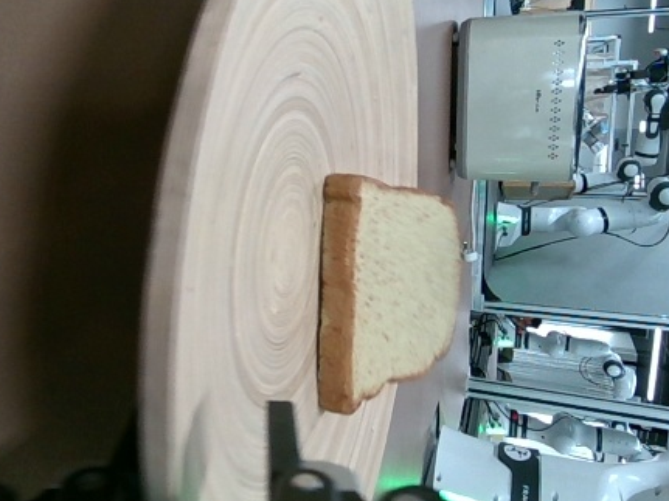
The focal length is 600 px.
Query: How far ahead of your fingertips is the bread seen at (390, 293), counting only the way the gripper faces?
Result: 15.0 cm
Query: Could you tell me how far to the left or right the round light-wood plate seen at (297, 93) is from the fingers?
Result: 2.7 cm to the right
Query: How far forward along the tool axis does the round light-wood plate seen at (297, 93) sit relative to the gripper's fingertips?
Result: 8.5 cm
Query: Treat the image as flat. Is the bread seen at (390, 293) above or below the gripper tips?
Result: above
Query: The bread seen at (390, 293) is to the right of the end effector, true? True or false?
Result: true
